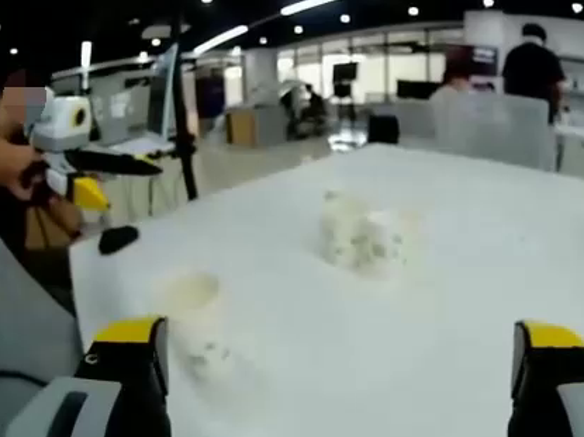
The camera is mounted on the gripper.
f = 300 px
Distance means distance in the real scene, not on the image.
pixel column 289, row 266 → pixel column 220, row 398 length: 9.3 inches
pixel column 279, row 360 or pixel column 500, row 37 farther away: Pixel column 500, row 37
pixel column 410, row 328 camera distance: 11.6 inches
pixel column 158, row 378 distance from viewpoint: 3.5 inches
3D distance between pixel column 500, row 37 and pixel column 159, row 30: 234.8 inches
